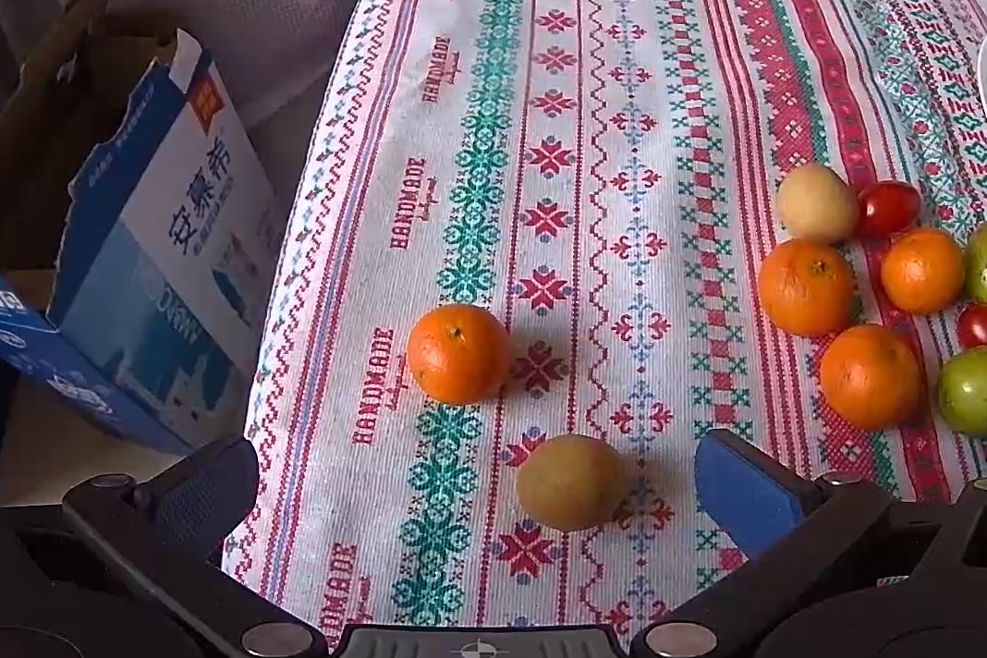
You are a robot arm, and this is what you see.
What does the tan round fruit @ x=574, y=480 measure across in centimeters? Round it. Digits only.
3
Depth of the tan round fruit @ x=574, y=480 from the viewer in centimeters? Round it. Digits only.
17
